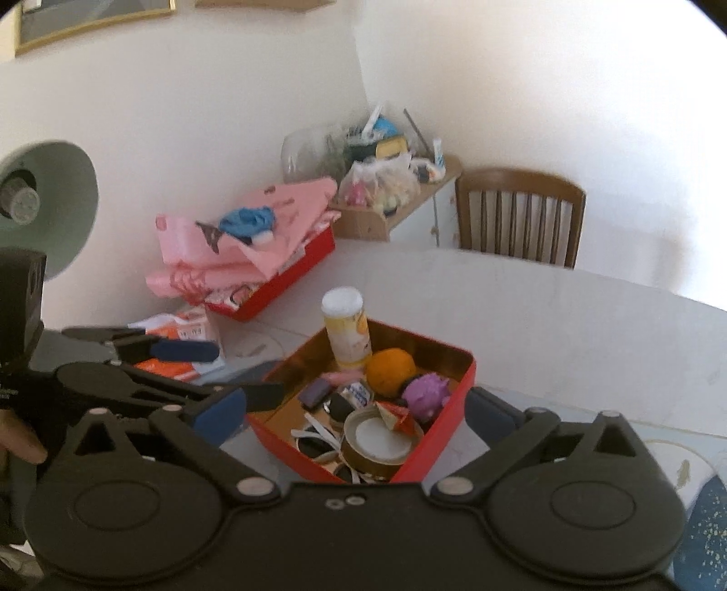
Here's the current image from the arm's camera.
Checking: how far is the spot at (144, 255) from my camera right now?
Approximately 59.3cm
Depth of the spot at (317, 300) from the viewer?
Approximately 57.9cm
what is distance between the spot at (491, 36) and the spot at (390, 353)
Approximately 108.3cm
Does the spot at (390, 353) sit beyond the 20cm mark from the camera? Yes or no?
Yes
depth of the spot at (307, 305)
Approximately 57.0cm
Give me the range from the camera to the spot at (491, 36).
Approximately 75.2cm
